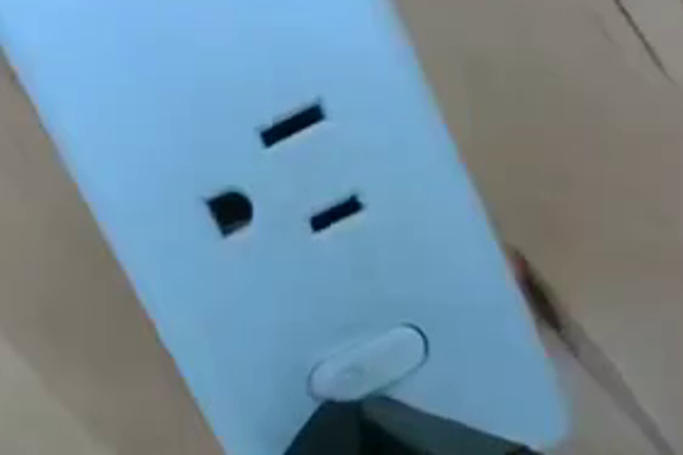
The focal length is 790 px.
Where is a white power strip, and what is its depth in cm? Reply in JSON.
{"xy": [224, 169], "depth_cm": 9.5}
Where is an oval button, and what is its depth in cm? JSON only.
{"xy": [370, 363], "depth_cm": 10.1}
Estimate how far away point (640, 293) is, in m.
0.124
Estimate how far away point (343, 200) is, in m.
0.097
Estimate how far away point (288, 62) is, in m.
0.094
